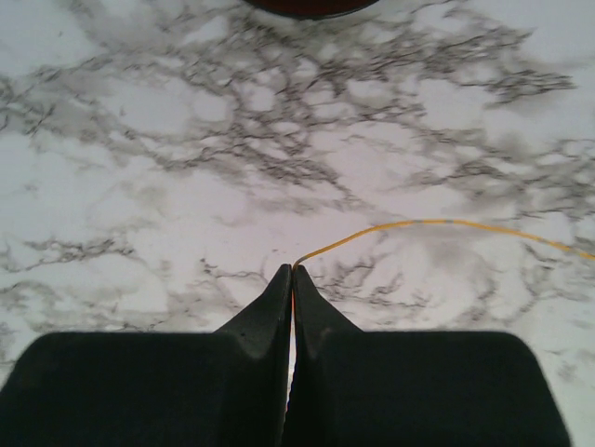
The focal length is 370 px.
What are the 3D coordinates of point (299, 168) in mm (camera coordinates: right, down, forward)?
(2, -47, 306)

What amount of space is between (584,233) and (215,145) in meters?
0.315

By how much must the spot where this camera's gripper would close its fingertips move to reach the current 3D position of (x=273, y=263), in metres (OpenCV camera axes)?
(-0.014, 0.015, 0.162)

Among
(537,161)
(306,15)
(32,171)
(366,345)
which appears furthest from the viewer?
(32,171)

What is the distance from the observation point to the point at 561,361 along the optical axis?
0.992 feet

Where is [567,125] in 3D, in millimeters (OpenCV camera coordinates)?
(220, -81, 292)

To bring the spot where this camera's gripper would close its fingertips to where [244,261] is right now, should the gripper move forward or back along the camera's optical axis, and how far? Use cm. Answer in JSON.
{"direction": "forward", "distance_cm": 16.3}

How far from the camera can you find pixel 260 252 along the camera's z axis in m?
0.312

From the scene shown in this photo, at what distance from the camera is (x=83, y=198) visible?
1.042 ft

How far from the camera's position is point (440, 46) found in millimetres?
295

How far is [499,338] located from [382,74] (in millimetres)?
300

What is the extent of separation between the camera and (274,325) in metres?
0.084

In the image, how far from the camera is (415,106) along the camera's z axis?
0.978ft

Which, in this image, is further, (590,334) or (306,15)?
(590,334)

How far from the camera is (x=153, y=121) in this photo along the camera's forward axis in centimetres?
31.0

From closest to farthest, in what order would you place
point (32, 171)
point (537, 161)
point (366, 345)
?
point (366, 345) < point (537, 161) < point (32, 171)

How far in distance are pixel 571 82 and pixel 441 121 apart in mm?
107

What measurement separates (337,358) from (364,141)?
11.25 inches

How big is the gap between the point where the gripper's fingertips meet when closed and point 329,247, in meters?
0.162

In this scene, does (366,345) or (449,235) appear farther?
(449,235)

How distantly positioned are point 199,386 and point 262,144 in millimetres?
288

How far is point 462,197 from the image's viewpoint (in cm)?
30.0

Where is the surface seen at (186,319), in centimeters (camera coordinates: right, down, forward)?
(-9.7, 8.3, 31.8)

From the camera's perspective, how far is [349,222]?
306mm

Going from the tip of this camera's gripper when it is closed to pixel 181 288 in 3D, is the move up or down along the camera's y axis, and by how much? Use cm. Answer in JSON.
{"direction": "down", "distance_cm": 3.7}

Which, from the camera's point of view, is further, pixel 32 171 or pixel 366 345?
pixel 32 171

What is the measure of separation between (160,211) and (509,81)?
0.311 m
